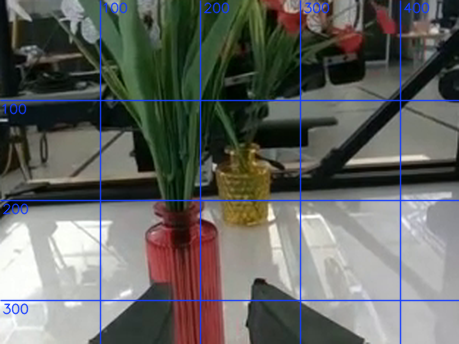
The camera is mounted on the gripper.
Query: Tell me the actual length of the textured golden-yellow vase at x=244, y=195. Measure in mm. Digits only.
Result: 104
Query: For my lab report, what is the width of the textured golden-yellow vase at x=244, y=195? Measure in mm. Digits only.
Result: 68
